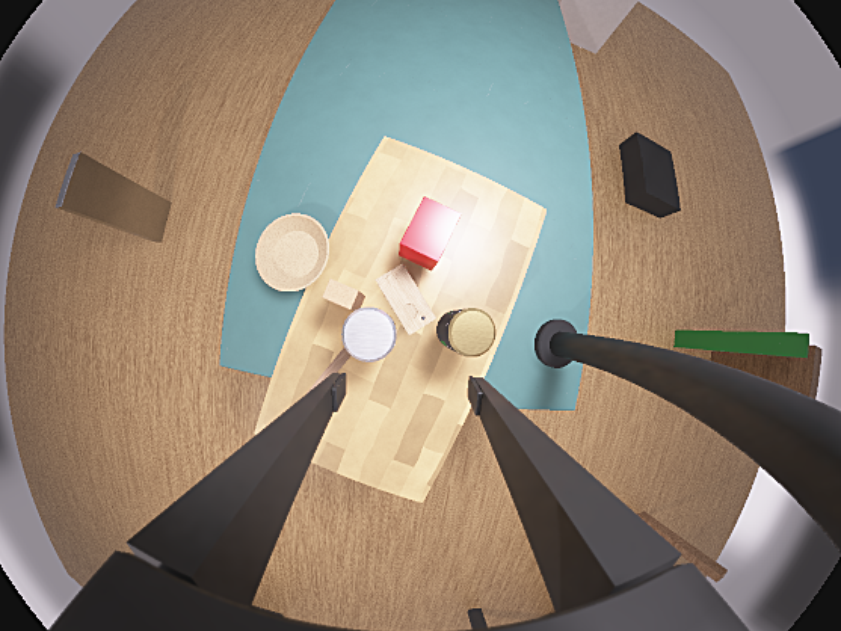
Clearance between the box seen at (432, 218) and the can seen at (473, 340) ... 7.5 cm
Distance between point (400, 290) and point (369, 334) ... 12.9 cm
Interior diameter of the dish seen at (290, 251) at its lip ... 12.8 cm
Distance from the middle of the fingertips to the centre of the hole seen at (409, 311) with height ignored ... 4.9 cm
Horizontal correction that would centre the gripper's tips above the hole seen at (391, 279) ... 10.0 cm
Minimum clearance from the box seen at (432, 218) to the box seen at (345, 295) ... 8.9 cm
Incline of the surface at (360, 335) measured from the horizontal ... 0 deg
